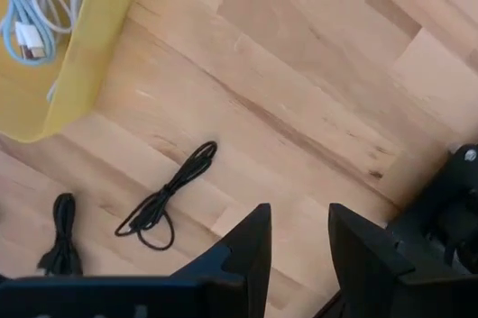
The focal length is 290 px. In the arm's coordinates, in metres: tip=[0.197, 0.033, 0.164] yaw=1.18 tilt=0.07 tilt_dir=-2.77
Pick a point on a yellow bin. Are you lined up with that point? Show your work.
Yellow bin: at (26, 117)
Where the gripper would land: (295, 128)
Error right in the picture: about -0.248 m
Error up in the picture: about 0.011 m
Picture right, in the arm's axes = (cos(yaw), sin(yaw)) = (cos(1.18), sin(1.18)) = (0.381, 0.925)
Picture up, in the arm's axes = (-sin(yaw), cos(yaw)) = (-0.925, 0.381)
Move = error right * picture right + error up * picture up = -0.248 * (0.381, 0.925) + 0.011 * (-0.925, 0.381) = (-0.105, -0.225) m
Target = tip + move = (0.197, 0.033) + (-0.105, -0.225) = (0.092, -0.192) m
Length of the move = sqrt((-0.105)^2 + (-0.225)^2) = 0.248 m
Lined up (within 0.02 m)? 0.248 >= 0.02, so no
